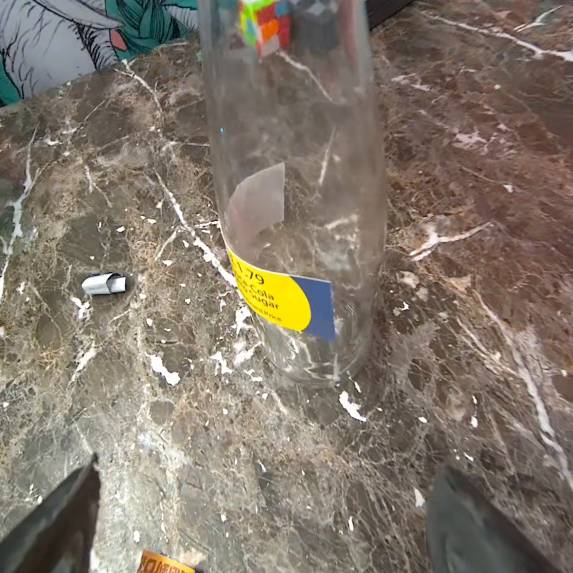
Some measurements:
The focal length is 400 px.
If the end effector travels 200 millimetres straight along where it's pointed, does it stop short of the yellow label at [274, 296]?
no
